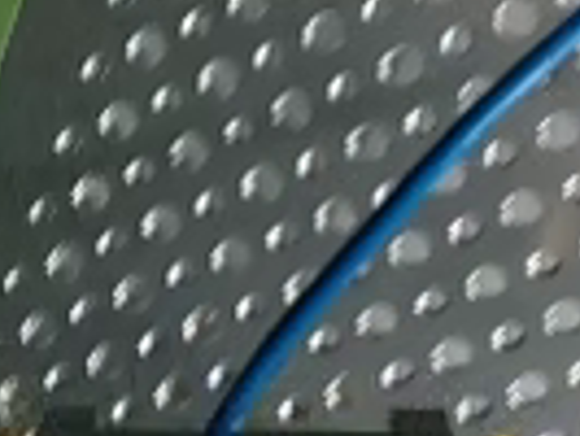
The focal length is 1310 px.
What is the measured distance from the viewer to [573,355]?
1.036 ft

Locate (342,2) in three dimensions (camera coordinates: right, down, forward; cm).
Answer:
(1.2, -5.1, 31.8)

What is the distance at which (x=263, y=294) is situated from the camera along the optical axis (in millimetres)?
328

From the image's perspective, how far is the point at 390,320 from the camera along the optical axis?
32.5 centimetres

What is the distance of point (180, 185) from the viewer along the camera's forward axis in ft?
1.081

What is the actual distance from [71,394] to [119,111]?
7.6cm

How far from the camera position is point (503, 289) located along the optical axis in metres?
0.318

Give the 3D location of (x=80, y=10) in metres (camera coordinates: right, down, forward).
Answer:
(-0.052, -0.052, 0.330)

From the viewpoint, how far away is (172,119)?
328mm

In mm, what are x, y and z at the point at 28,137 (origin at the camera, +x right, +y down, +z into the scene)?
(-67, -21, 336)

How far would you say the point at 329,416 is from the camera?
0.329m

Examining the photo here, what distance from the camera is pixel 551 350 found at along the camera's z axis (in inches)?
12.46

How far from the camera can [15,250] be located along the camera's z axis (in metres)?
0.340

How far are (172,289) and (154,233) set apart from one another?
0.050 feet

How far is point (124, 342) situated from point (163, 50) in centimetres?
7.5

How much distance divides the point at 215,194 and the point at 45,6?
0.209ft

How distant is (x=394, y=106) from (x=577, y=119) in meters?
0.042
